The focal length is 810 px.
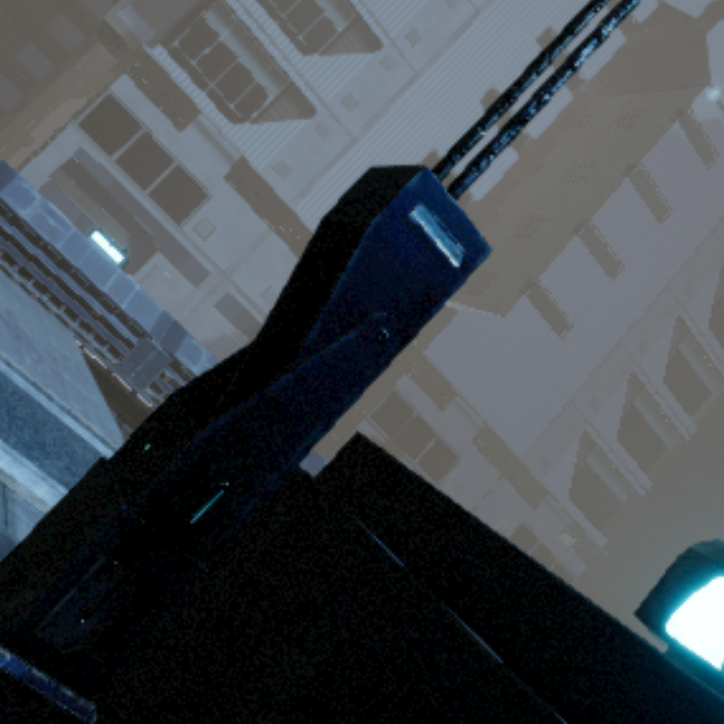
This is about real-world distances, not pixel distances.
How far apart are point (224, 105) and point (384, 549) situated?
153 ft

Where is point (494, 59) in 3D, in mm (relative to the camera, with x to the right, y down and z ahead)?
(8713, -20113, 52571)

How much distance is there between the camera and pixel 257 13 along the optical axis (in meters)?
45.7

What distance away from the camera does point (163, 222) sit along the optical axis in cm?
4610

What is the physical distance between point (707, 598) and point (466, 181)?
2.14m

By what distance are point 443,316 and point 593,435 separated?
53.3ft

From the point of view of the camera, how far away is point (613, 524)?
70.2 metres

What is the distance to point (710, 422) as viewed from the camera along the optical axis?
73847mm

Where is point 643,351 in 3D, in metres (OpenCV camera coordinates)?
(21.83, -1.00, 63.37)

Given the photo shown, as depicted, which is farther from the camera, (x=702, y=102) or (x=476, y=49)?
(x=702, y=102)

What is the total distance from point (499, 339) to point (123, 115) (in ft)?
95.6

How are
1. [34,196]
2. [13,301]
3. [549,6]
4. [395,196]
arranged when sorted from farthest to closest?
[549,6]
[34,196]
[13,301]
[395,196]

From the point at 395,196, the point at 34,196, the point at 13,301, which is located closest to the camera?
the point at 395,196

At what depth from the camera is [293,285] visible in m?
4.12

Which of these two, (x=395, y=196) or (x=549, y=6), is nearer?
(x=395, y=196)

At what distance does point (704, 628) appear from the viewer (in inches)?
98.1

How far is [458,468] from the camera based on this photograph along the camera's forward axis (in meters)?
58.7

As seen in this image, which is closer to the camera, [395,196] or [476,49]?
[395,196]

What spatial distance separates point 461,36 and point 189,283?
2357cm

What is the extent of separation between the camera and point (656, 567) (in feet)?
227

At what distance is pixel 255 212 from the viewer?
51215 millimetres

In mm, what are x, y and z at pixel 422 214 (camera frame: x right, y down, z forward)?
(279, -690, 3712)

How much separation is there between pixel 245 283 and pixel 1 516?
43.9 meters
